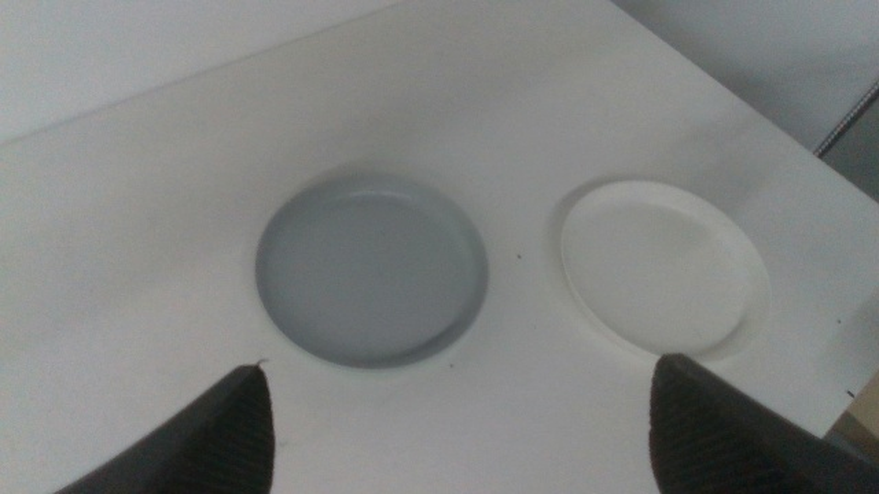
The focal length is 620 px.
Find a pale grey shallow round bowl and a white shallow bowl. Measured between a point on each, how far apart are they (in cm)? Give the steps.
Pale grey shallow round bowl: at (372, 268), depth ≈ 53.3 cm
White shallow bowl: at (662, 268), depth ≈ 57.4 cm
Offset across the image ≈ 26.2 cm
Depth offset = 57.4 - 53.3 = 4.1 cm
Straight-line distance = √(offset across the image² + depth offset²) = √(26.2² + 4.1²) = 26.5 cm
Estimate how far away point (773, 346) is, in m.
0.542
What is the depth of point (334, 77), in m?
0.687
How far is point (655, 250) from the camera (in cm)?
58.6
